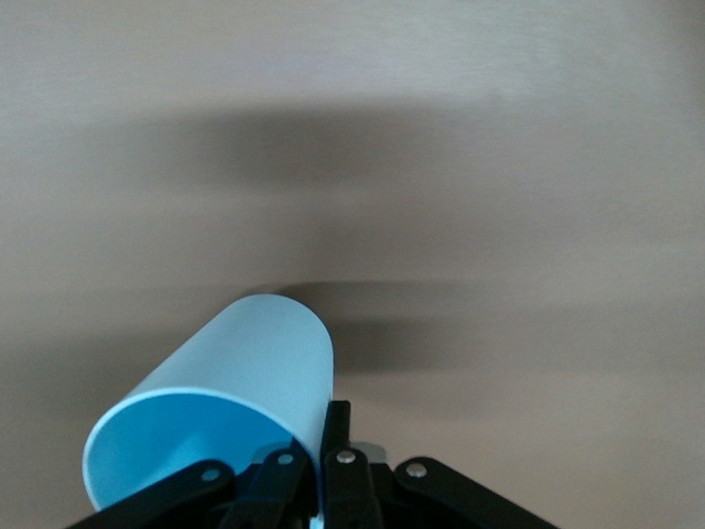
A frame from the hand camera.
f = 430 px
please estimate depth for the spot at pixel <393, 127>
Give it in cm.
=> Roughly 17.6cm from the viewpoint.
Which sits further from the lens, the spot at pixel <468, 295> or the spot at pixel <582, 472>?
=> It's the spot at pixel <582, 472>.
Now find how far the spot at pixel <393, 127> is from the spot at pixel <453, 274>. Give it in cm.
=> About 7.1cm apart.
